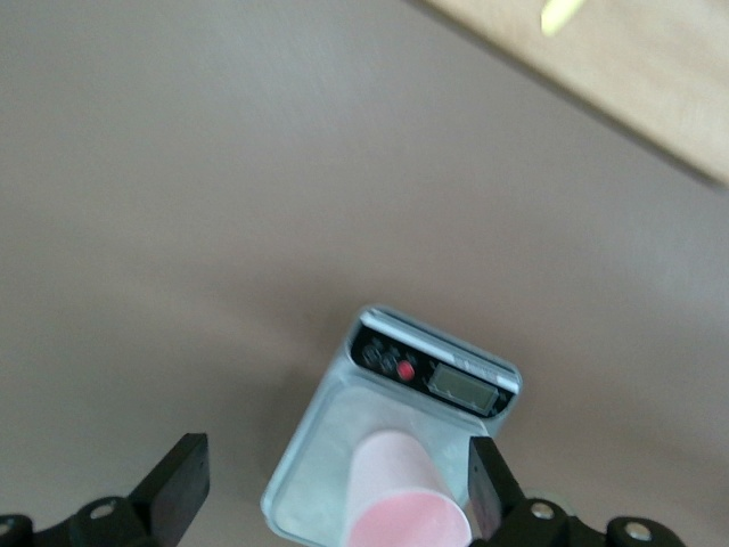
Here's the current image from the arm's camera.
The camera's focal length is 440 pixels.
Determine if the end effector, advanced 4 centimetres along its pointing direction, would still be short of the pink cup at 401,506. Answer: yes
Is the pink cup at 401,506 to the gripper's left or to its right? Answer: right
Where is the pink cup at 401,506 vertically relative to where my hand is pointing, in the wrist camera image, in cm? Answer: down: 6.7 centimetres
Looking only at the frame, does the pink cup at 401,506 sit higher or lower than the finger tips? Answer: lower
